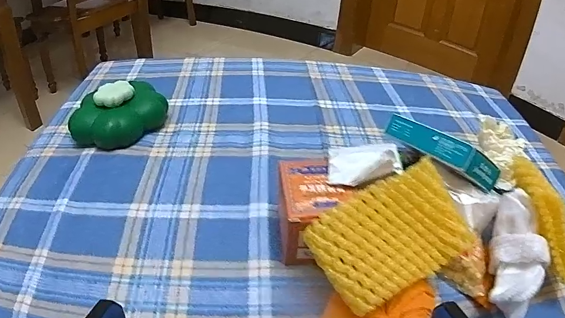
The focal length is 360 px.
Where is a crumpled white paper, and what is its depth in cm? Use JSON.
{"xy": [364, 164], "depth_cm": 20.5}
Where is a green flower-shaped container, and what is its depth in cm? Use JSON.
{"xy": [117, 116], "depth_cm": 28.4}
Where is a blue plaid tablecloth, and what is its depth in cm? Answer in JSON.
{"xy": [179, 222], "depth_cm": 23.9}
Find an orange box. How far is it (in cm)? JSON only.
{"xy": [306, 199], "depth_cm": 19.9}
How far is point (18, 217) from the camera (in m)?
0.229
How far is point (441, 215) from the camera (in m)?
0.181
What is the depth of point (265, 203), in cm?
25.7
